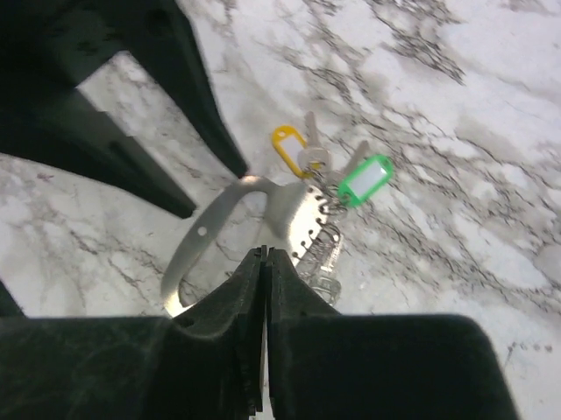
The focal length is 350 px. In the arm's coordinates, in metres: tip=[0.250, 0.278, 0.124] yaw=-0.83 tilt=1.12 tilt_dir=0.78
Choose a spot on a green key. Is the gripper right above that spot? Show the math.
Green key: at (374, 172)
Going straight down, the gripper lands at: (286, 274)
Gap right in the image ≈ 0.067 m
Gap up in the image ≈ 0.074 m
Image right, in the arm's axes = (cos(yaw), sin(yaw)) = (cos(-0.83), sin(-0.83)) = (0.675, -0.738)
Image up, in the arm's axes = (-sin(yaw), cos(yaw)) = (0.738, 0.675)
Move = gap right * image right + gap up * image up = 0.067 * (0.675, -0.738) + 0.074 * (0.738, 0.675) = (0.100, 0.001) m
New position = tip + move = (0.250, 0.278) + (0.100, 0.001) = (0.350, 0.279) m
Length of the move = sqrt(0.100^2 + 0.001^2) = 0.100 m
Lined up (within 0.02 m)? 0.100 >= 0.02, so no
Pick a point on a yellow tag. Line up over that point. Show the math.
Yellow tag: at (289, 143)
Going straight down, the gripper lands at: (286, 274)
Gap right in the image ≈ 0.004 m
Gap up in the image ≈ 0.101 m
Image right, in the arm's axes = (cos(yaw), sin(yaw)) = (cos(-0.83), sin(-0.83)) = (0.675, -0.738)
Image up, in the arm's axes = (-sin(yaw), cos(yaw)) = (0.738, 0.675)
Move = gap right * image right + gap up * image up = 0.004 * (0.675, -0.738) + 0.101 * (0.738, 0.675) = (0.077, 0.065) m
New position = tip + move = (0.250, 0.278) + (0.077, 0.065) = (0.327, 0.343) m
Length of the move = sqrt(0.077^2 + 0.065^2) = 0.101 m
Lined up to begin with (within 0.02 m)? 0.101 >= 0.02, so no
